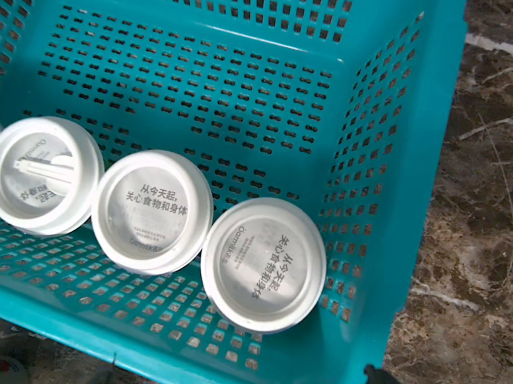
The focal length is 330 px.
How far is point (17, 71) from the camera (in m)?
0.291
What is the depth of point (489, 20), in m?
0.273
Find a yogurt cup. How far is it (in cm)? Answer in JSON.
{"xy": [262, 253], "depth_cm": 18.7}
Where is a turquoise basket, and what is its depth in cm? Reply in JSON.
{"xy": [242, 29], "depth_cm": 28.0}
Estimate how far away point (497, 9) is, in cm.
27.3
